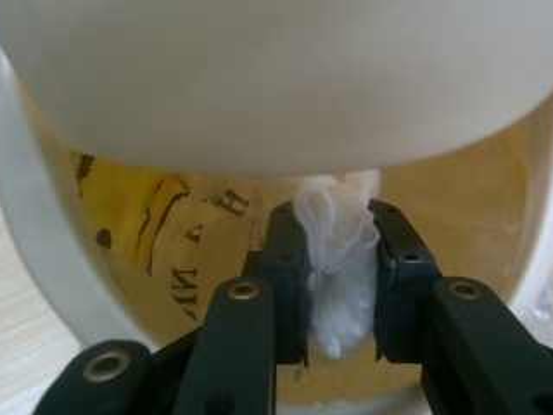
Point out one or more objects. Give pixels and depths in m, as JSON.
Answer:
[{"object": "bunched white plastic bag", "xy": [337, 260], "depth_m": 0.085}]

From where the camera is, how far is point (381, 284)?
8.1 centimetres

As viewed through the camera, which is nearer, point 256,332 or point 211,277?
point 256,332

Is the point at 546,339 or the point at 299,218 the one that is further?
the point at 546,339

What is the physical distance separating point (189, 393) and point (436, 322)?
0.04m

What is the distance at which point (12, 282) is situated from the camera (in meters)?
0.22

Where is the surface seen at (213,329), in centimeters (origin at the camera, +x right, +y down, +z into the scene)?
(-1.0, 2.0, 6.2)

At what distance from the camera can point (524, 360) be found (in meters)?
0.05

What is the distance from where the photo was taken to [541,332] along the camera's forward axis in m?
0.21

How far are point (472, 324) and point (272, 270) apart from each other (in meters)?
0.04

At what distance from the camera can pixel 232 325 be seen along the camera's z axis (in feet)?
0.20

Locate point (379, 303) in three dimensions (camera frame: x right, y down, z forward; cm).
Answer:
(2.3, 2.1, 8.2)

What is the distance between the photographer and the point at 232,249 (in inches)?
8.60

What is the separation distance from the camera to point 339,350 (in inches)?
3.26

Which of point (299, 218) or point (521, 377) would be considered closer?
point (521, 377)

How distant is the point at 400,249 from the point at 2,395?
0.700 feet

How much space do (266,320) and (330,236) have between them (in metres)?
0.03

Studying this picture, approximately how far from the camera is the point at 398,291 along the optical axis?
0.247ft
